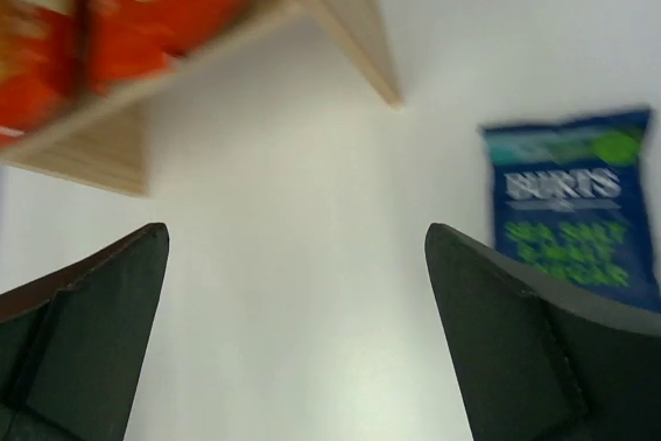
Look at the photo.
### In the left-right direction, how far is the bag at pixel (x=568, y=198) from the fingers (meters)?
right 0.227 m

